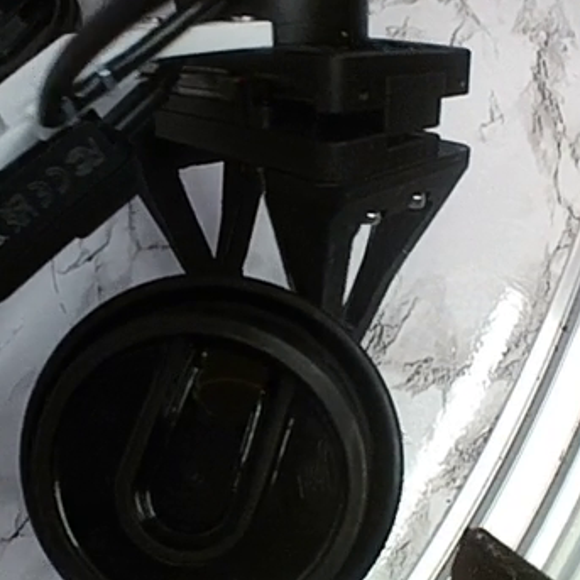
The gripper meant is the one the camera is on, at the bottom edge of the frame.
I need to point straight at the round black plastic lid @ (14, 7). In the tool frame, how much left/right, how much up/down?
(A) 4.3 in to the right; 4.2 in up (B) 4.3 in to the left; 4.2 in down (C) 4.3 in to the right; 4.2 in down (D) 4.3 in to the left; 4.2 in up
(D) 4.3 in to the left; 4.2 in up
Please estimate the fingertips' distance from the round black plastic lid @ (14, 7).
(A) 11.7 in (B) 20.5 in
(A) 11.7 in
